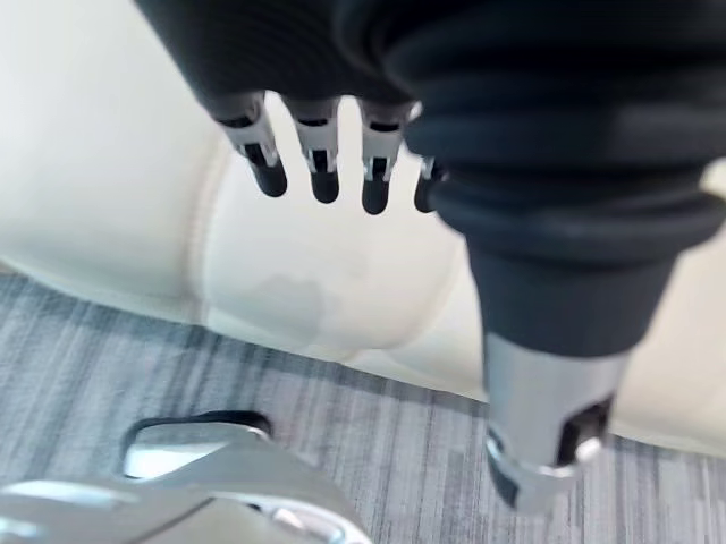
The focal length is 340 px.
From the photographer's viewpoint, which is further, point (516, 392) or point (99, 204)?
point (99, 204)

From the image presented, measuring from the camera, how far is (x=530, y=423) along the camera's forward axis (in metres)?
0.067

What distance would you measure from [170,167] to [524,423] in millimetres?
232

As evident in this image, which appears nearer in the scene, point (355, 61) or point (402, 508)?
point (355, 61)

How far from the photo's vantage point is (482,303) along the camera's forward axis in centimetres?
6.4

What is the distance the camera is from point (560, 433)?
66 millimetres

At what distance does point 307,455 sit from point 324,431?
0.140 ft

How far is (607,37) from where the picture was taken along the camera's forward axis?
3.6 centimetres

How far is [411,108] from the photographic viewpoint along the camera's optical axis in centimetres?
8.6

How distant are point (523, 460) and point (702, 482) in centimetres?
129.5

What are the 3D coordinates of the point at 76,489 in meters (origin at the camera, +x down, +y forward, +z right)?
(0.078, 0.129, -0.112)

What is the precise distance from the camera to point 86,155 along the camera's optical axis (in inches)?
7.98

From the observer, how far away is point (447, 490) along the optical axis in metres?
0.634

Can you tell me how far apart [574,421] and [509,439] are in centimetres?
1.2

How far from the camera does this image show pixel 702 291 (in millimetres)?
371

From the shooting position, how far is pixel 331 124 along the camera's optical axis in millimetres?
125

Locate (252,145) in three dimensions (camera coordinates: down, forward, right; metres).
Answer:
(-0.050, 0.125, -0.043)

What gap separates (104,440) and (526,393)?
0.573 m

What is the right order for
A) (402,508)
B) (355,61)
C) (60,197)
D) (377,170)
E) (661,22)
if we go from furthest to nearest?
1. (402,508)
2. (60,197)
3. (377,170)
4. (355,61)
5. (661,22)

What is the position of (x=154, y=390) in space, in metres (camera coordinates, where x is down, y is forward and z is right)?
(0.152, 0.484, -0.306)

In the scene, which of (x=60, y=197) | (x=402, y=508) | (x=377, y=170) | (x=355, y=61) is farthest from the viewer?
(x=402, y=508)

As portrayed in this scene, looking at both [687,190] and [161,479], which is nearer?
[687,190]

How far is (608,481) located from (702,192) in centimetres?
101.8
